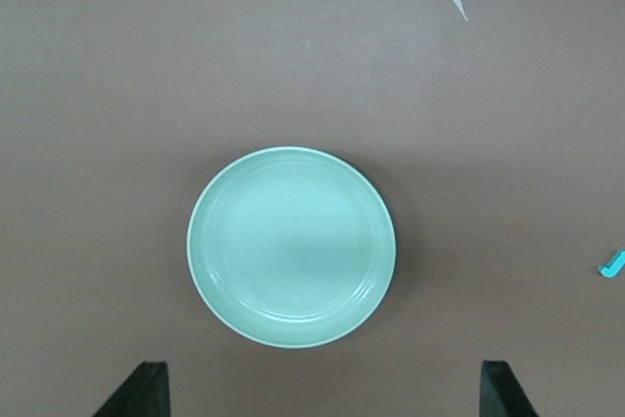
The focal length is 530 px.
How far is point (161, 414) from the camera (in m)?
0.14
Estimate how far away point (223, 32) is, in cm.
49.3
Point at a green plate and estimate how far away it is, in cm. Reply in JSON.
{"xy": [290, 241], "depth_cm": 51.9}
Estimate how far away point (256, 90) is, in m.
0.50
